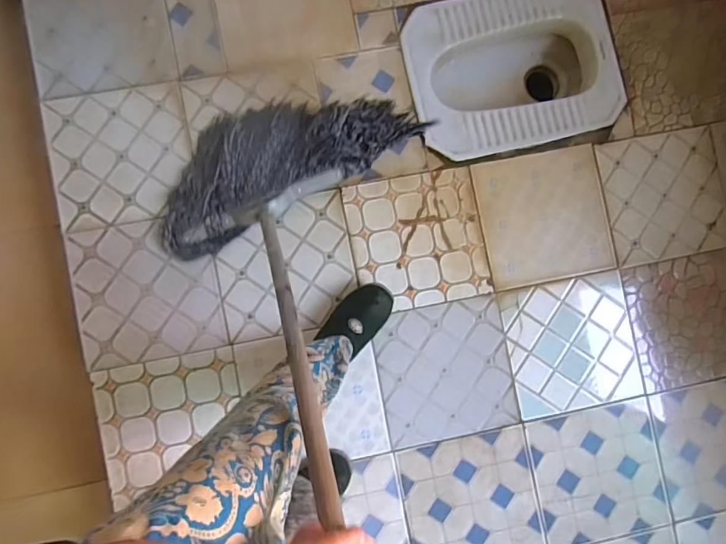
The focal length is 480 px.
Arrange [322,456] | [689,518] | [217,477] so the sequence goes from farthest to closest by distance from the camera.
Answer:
[689,518]
[322,456]
[217,477]

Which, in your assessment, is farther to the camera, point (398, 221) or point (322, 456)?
point (398, 221)

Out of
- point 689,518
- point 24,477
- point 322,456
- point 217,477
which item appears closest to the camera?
point 217,477

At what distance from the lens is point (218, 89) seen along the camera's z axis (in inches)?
43.85

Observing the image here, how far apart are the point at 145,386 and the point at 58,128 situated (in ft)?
1.95

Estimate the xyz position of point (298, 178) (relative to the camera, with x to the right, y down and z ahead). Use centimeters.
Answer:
(-13.6, -20.1, 105.5)

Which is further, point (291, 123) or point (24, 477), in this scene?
point (24, 477)

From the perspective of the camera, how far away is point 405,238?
42.84 inches

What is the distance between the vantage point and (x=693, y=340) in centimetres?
107.4

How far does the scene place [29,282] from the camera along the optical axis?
126.4 centimetres

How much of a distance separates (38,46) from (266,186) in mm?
600

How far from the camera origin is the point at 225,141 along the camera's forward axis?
3.520 feet

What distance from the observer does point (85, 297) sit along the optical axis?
106.9 centimetres

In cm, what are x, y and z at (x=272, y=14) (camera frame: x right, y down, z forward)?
(-20.2, -58.5, 112.5)

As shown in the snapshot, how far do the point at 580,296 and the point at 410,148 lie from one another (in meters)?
0.51

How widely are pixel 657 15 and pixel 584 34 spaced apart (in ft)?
0.65

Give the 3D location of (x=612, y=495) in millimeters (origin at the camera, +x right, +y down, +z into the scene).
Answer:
(565, 506, 1054)

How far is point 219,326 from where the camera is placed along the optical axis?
1.07 m

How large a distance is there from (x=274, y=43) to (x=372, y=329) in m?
0.68

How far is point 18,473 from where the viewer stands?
125.6 cm

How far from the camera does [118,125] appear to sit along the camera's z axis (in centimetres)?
110.0

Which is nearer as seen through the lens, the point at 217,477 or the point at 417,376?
the point at 217,477

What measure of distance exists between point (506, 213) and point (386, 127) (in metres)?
0.33
